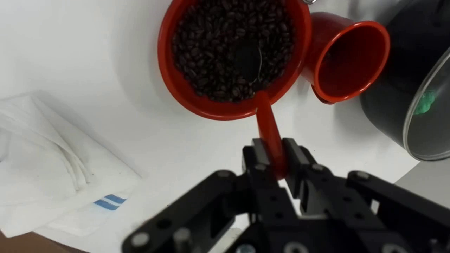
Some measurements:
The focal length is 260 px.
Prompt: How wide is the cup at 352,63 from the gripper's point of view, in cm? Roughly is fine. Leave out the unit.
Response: 9

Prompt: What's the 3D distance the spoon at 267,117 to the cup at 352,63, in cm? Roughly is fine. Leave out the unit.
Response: 20

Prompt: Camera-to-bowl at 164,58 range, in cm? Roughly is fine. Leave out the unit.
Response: 25

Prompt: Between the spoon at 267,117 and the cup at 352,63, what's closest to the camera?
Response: spoon

